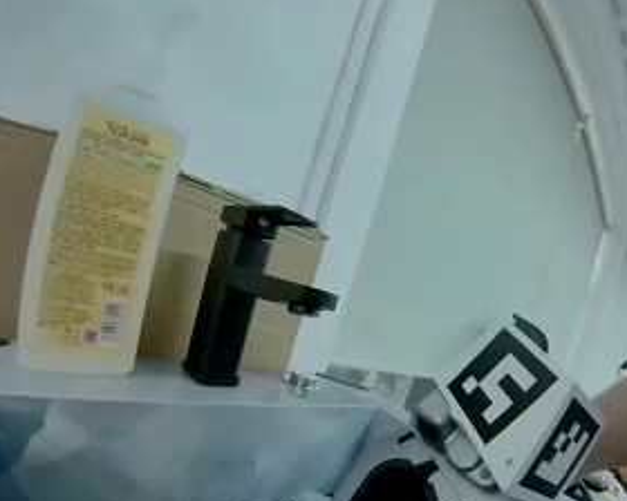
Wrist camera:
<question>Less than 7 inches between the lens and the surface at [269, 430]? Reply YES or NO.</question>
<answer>NO</answer>
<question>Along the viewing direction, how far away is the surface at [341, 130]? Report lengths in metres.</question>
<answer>0.528 metres</answer>
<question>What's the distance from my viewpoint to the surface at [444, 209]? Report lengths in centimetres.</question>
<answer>104.4 centimetres</answer>
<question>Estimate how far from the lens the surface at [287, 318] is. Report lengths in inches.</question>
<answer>18.0 inches</answer>
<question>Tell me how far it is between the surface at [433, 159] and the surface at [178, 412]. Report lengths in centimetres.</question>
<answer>96.2 centimetres</answer>
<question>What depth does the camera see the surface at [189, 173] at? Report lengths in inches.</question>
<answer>16.1 inches</answer>
